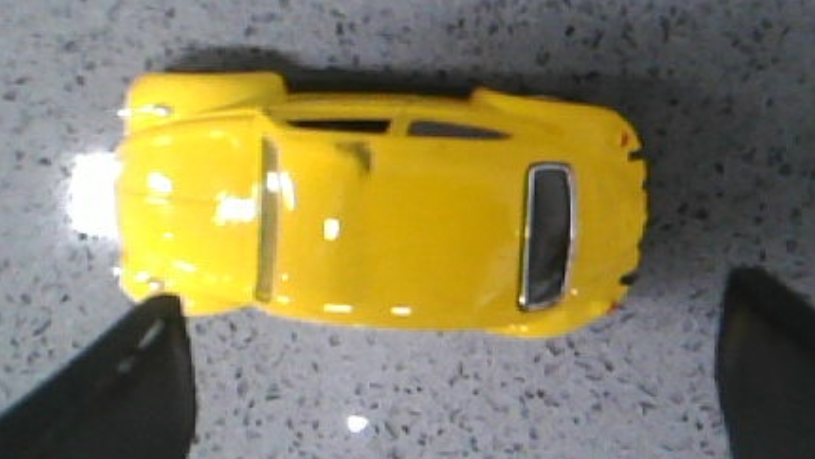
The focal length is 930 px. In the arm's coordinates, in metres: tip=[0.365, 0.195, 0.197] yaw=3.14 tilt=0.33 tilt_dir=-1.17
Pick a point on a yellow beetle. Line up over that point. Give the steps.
Yellow beetle: pixel (488, 209)
Where the gripper would land: (504, 264)
Offset right in the image ≈ -0.002 m
Offset up in the image ≈ 0.009 m
Image right, in the arm's axes = (cos(yaw), sin(yaw)) = (cos(3.14), sin(3.14)) = (-1.000, 0.002)
Image up, in the arm's axes = (-sin(yaw), cos(yaw)) = (-0.002, -1.000)
Move = offset right · image right + offset up · image up = -0.002 · (-1.000, 0.002) + 0.009 · (-0.002, -1.000) = (0.002, -0.009) m
New position = tip + move = (0.365, 0.195) + (0.002, -0.009) = (0.367, 0.186) m
Length of the move = √(0.002² + (-0.009)²) = 0.009 m
Lined up already (within 0.02 m)? 0.009 < 0.02, so yes
